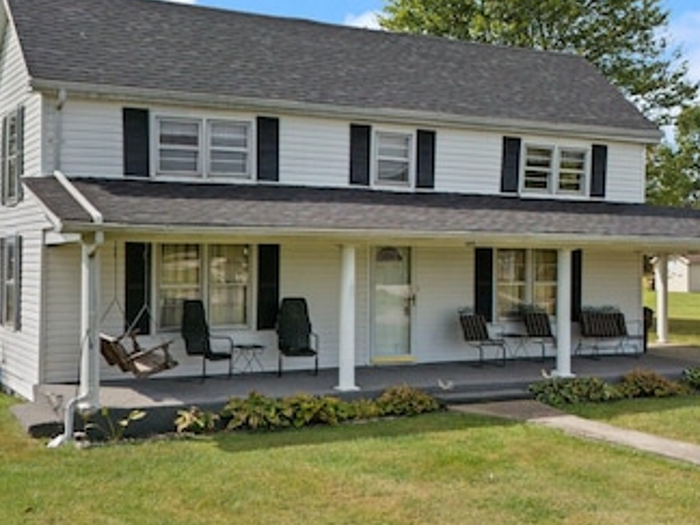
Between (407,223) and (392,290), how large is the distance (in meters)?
2.37

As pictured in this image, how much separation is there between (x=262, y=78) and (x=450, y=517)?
973 centimetres

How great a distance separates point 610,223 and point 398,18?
18655 millimetres

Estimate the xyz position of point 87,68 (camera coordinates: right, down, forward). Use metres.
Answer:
(-3.99, -2.97, 13.78)

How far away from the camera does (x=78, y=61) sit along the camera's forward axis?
13.9 metres

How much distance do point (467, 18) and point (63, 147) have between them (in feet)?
69.0

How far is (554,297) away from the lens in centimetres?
1669

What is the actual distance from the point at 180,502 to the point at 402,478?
2.19 metres

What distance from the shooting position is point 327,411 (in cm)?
1151

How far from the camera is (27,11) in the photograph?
14.9m

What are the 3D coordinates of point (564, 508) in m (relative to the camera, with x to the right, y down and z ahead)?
(1.89, 2.16, 7.72)

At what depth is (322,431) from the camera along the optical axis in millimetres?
11135

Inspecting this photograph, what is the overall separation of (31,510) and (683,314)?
30323mm

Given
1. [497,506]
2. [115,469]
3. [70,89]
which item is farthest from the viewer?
[70,89]

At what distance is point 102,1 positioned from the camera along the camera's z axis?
16.3 metres

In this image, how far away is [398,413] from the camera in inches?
479

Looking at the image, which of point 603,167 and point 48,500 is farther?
point 603,167

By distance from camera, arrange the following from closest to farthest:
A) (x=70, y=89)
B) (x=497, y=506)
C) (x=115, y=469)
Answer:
(x=497, y=506) < (x=115, y=469) < (x=70, y=89)

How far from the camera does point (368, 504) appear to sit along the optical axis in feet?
25.9

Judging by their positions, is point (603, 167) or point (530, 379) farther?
point (603, 167)

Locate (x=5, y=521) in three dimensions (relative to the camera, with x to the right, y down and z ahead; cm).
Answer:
(-281, 212, 745)

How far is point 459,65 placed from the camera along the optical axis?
18732 mm

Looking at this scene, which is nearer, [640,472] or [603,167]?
[640,472]
